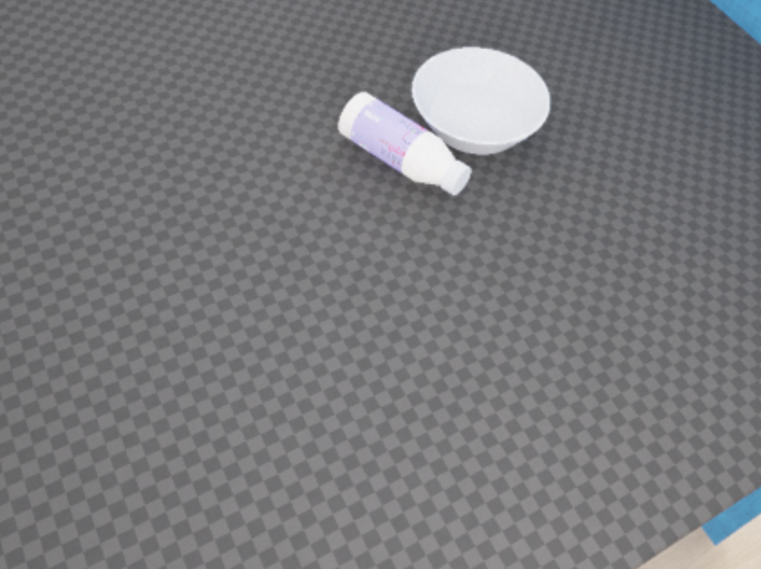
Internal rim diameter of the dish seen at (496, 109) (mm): 135 millimeters
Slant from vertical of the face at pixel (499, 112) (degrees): 90°
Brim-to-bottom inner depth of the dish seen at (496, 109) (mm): 33 millimeters
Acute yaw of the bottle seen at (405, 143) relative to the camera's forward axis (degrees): 54°
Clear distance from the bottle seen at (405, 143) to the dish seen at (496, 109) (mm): 8 millimeters
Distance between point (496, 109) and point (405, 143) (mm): 142 millimeters
